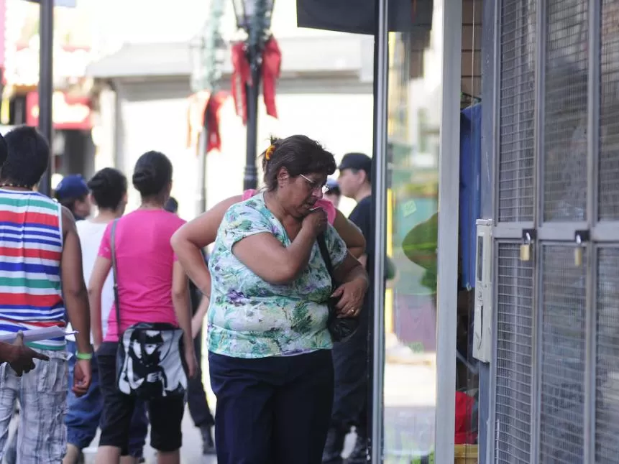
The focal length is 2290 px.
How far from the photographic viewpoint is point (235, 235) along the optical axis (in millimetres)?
8600

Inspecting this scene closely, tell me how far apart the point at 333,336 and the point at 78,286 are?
1621 millimetres

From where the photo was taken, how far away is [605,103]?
6172 mm

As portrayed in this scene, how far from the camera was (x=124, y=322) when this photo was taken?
38.9 feet

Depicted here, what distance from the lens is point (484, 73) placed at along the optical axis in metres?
8.43

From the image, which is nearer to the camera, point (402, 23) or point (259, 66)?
point (402, 23)

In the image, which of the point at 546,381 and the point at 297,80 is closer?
the point at 546,381

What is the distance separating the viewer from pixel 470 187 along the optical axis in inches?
373

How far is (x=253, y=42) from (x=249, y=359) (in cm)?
1322

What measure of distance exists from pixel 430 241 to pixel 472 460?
1.25 meters

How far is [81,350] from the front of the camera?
1040 centimetres

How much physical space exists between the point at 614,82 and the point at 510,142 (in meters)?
1.75

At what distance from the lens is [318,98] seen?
1740 inches

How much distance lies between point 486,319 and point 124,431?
3983mm

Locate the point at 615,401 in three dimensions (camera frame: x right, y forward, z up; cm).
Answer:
(81, 605, -45)

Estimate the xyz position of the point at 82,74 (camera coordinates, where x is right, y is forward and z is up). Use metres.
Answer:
(-4.47, 45.10, 3.11)

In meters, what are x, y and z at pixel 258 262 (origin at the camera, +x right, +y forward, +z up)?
(-0.19, 8.42, -0.11)

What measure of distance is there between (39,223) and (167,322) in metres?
2.14

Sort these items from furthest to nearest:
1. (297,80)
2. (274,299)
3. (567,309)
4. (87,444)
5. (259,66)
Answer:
(297,80)
(259,66)
(87,444)
(274,299)
(567,309)

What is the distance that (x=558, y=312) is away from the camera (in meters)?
6.87

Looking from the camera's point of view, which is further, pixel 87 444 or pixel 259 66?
pixel 259 66

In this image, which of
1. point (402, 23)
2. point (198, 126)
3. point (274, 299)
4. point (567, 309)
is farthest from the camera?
point (198, 126)

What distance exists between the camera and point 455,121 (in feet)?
30.9
